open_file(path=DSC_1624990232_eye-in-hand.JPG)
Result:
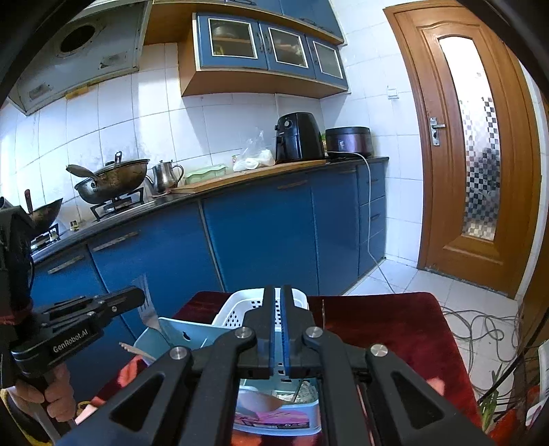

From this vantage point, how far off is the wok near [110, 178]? About 53.0 centimeters.
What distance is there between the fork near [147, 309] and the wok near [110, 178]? About 60.1 centimeters.
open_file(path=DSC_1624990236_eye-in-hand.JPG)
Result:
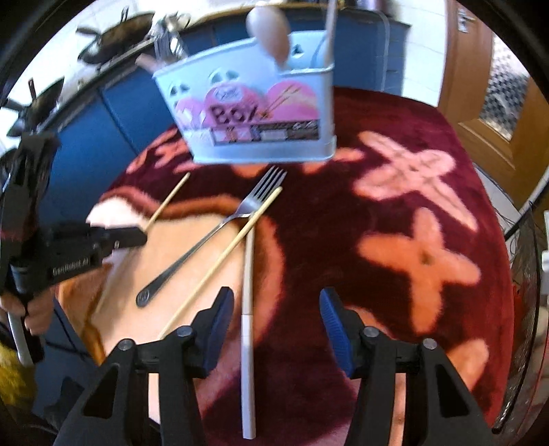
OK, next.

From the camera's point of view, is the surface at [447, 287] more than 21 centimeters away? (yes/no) No.
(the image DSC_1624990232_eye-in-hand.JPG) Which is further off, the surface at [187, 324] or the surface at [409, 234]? The surface at [409, 234].
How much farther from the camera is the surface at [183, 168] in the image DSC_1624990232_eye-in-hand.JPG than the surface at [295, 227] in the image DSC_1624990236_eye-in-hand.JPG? 82.3 centimeters.
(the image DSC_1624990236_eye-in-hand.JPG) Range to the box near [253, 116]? About 18.9 centimeters.
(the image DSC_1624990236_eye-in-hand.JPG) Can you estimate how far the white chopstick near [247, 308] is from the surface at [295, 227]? About 7.6 centimeters.
